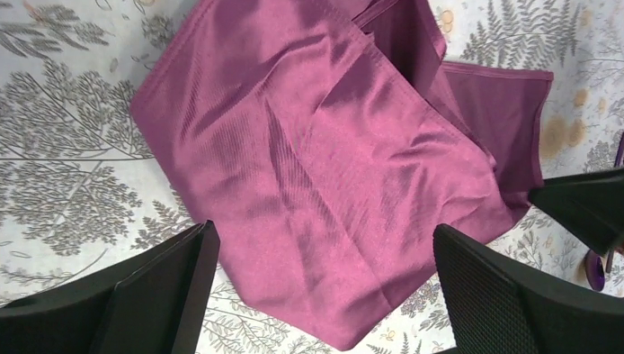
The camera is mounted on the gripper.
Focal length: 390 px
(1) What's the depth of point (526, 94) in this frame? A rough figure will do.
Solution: About 36 centimeters
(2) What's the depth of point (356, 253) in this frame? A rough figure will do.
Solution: About 28 centimeters
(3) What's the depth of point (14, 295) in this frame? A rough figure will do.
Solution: About 22 centimeters
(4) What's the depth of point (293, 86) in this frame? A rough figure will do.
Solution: About 24 centimeters
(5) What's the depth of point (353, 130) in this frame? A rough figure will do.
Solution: About 27 centimeters
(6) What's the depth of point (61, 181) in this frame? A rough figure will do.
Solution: About 22 centimeters
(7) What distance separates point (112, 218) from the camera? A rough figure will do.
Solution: About 23 centimeters
